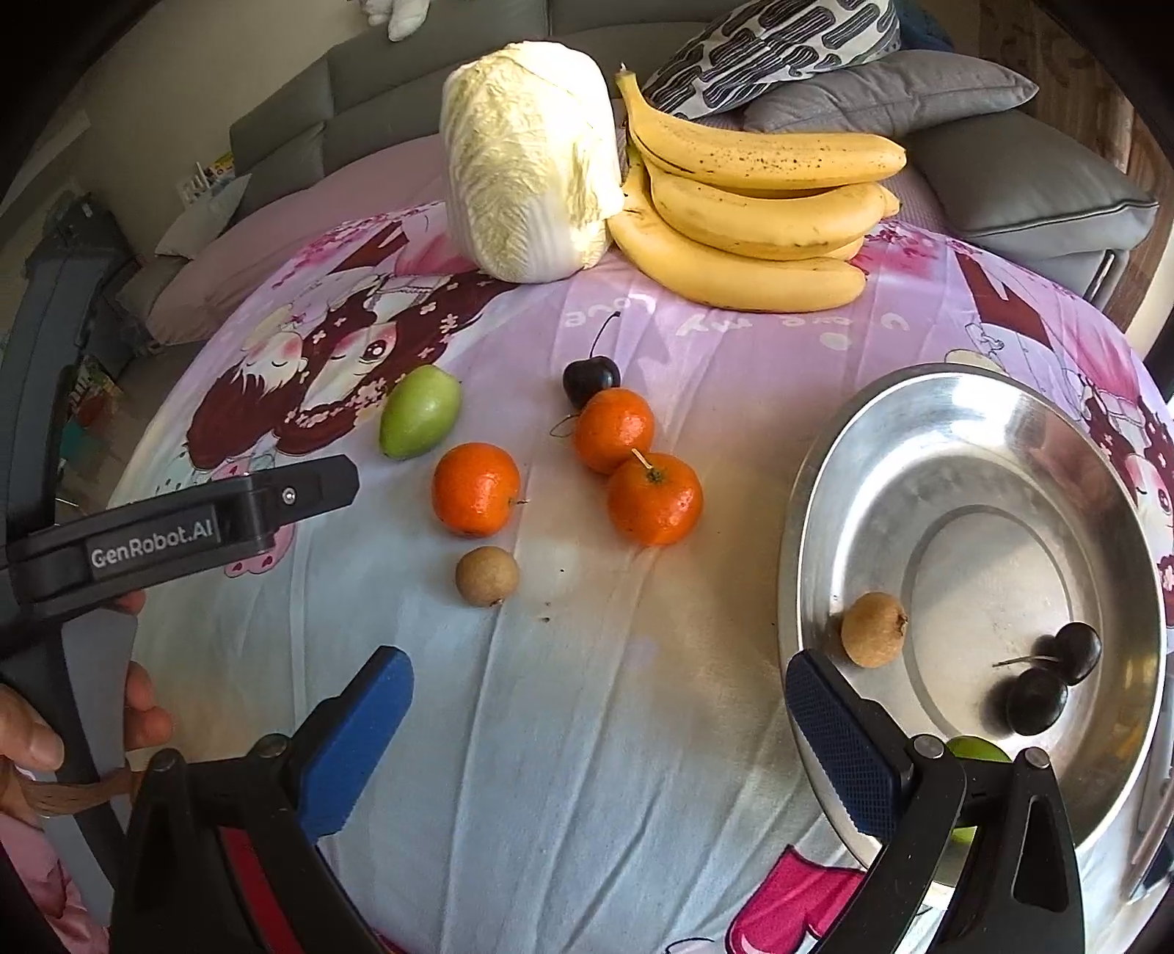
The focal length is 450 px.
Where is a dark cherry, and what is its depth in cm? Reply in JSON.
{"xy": [588, 376], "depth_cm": 20.3}
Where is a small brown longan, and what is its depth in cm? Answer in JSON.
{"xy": [874, 624], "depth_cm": 12.9}
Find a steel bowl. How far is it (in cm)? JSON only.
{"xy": [952, 492], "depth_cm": 16.4}
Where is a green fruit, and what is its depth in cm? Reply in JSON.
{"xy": [422, 409], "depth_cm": 20.8}
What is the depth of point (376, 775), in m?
0.15
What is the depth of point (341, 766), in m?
0.07
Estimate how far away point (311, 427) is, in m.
0.26
